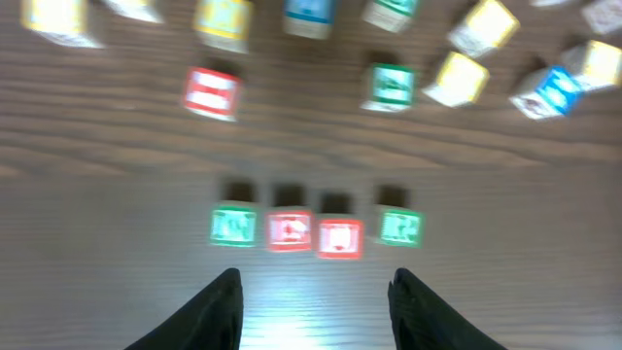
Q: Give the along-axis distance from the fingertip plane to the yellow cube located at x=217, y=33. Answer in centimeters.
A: The yellow cube located at x=217, y=33: 18.0 cm.
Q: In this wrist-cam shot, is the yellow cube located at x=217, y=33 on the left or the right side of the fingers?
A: Hmm, left.
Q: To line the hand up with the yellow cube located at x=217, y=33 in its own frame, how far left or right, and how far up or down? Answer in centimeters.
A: Move the gripper 7.0 cm to the left and 6.4 cm up.
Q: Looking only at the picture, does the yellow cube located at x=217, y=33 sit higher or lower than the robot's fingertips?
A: In the picture, the yellow cube located at x=217, y=33 appears higher than the robot's fingertips.
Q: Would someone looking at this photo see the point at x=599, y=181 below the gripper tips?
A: No.
